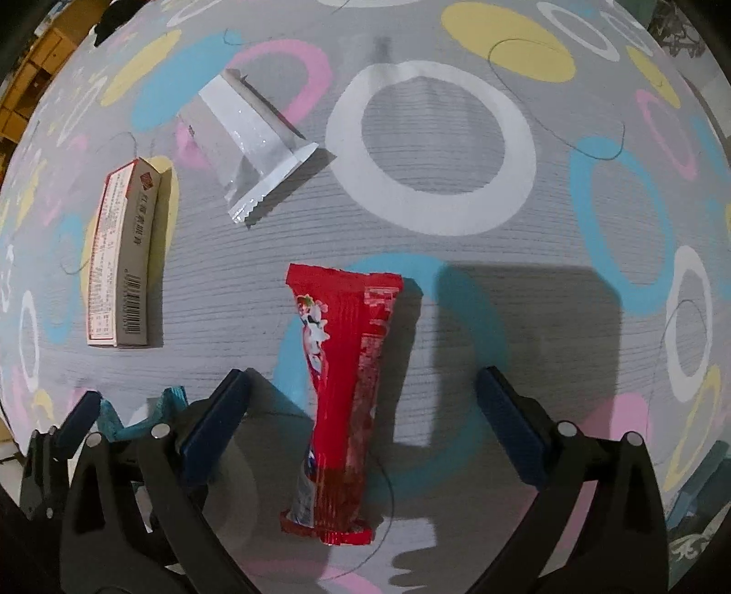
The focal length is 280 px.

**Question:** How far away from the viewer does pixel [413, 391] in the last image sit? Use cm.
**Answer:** 10.1

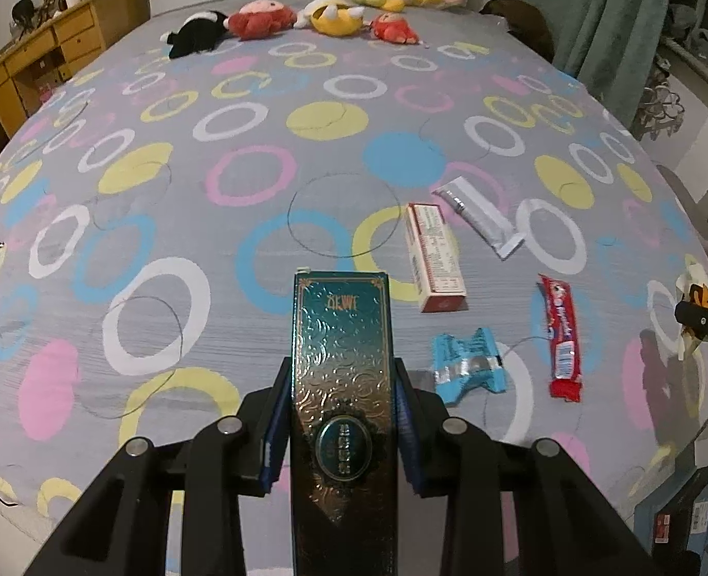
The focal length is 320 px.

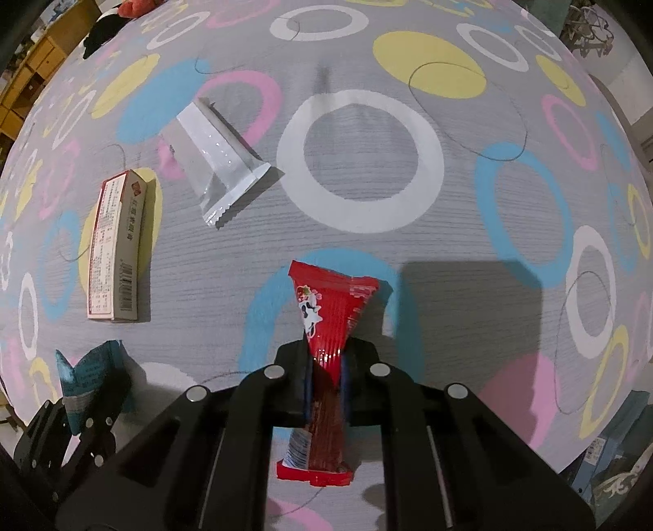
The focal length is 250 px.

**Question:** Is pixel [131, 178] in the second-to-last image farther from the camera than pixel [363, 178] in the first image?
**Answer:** Yep

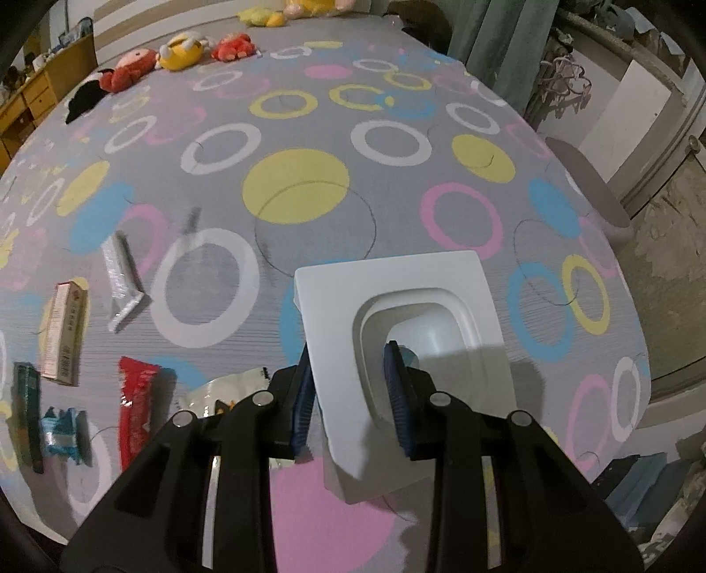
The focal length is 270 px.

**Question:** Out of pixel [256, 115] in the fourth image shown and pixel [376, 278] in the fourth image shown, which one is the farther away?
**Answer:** pixel [256, 115] in the fourth image shown

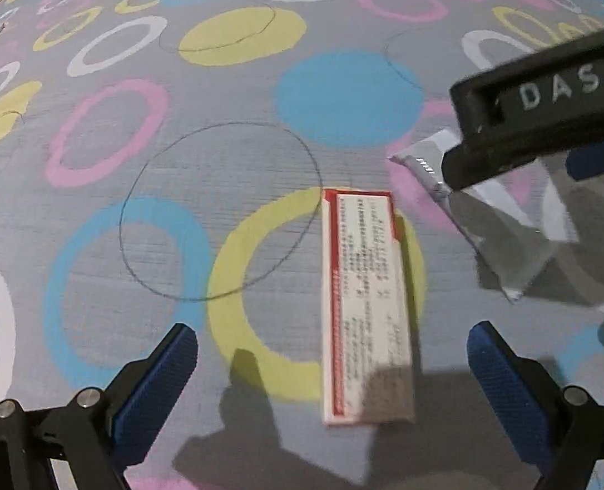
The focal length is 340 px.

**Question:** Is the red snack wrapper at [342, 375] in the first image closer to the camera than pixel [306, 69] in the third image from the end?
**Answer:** Yep

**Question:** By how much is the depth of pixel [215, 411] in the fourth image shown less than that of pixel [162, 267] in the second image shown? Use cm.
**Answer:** 9.3

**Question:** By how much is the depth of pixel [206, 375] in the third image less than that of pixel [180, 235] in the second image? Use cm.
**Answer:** 15.0

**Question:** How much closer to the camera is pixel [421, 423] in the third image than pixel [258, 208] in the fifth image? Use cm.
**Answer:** 11.9

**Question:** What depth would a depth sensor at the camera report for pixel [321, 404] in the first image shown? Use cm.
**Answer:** 7.7

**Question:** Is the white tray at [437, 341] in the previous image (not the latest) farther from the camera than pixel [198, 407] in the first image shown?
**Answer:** Yep

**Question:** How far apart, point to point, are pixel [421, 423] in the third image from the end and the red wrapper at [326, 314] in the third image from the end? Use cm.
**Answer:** 5.4

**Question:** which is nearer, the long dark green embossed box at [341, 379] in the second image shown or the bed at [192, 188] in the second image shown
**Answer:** long dark green embossed box

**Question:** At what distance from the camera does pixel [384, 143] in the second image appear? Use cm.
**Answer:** 36.0

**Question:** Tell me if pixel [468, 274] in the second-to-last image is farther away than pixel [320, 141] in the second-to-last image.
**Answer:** Nope

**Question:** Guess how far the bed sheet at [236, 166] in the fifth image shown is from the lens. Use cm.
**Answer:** 18.4

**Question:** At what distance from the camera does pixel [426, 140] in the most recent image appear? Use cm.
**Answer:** 17.8

